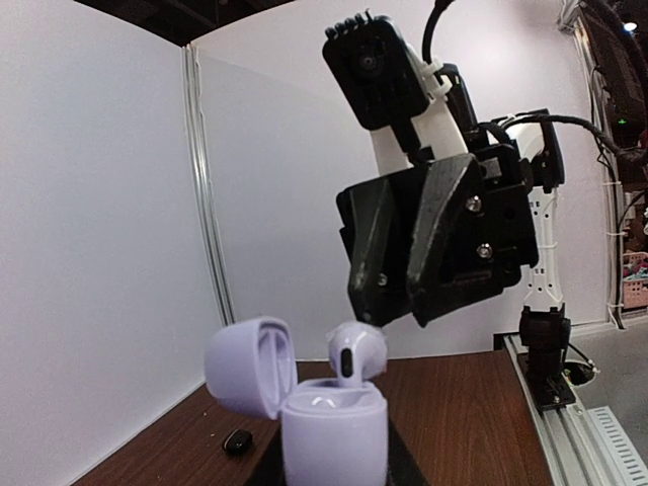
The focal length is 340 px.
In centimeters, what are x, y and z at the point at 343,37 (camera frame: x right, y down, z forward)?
(0.5, -9.5, 13.1)

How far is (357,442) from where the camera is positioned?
0.066 m

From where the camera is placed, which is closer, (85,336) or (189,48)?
(85,336)

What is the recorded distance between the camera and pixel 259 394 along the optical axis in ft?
0.232

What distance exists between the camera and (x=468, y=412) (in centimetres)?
48.7

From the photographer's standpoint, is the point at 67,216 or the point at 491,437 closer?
the point at 491,437

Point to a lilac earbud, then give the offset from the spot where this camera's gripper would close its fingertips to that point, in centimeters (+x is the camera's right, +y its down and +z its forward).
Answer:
[354,352], offset (0.5, -2.7, -0.9)

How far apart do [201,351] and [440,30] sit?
99.8 centimetres

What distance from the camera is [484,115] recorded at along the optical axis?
2.184ft

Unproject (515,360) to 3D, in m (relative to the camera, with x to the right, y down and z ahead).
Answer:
(0.377, 0.222, 0.609)

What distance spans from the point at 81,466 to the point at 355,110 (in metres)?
0.695

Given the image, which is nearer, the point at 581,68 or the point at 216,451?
the point at 216,451

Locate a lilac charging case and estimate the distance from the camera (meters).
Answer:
(334, 430), 0.066 meters

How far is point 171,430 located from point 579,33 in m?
1.209

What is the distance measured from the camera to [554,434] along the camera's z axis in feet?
1.206

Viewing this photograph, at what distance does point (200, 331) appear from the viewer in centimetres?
83.7

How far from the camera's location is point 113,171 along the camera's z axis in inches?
24.33

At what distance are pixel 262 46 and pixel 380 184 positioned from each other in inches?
33.86

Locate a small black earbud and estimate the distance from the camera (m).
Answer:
(237, 440), 0.489 m

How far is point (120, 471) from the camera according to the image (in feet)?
1.372
